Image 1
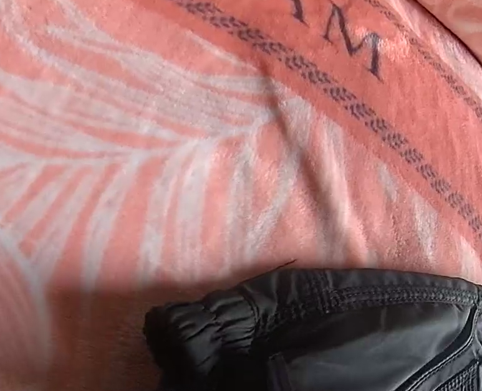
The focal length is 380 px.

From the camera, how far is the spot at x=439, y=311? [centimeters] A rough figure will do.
The spot at x=439, y=311 sits about 15 centimetres away.

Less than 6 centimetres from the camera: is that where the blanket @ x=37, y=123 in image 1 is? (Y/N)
N

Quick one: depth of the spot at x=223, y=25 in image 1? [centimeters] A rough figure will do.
Close to 17 centimetres.

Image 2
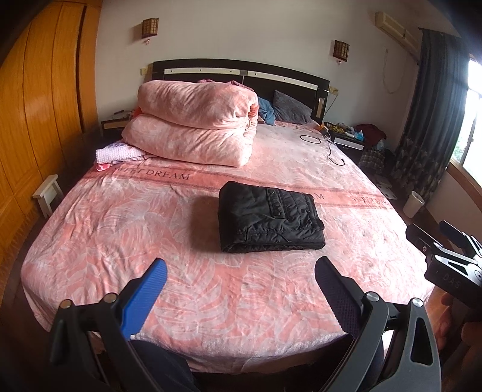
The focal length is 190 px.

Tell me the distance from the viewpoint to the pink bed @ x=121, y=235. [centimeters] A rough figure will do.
I'd estimate 49 centimetres.

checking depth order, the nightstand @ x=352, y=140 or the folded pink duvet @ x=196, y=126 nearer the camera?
The folded pink duvet is nearer the lens.

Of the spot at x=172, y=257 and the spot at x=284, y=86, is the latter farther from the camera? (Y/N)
Y

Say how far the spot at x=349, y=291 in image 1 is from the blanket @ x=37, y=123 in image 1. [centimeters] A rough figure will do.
About 13 centimetres apart.

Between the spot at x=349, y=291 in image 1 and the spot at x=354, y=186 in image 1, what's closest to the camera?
Going with the spot at x=349, y=291 in image 1.

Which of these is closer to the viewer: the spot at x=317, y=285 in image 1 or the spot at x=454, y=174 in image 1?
The spot at x=317, y=285 in image 1.

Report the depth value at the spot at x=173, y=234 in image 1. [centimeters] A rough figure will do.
That's 13 centimetres.

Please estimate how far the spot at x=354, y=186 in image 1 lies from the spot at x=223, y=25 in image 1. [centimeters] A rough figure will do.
I get 10 centimetres.

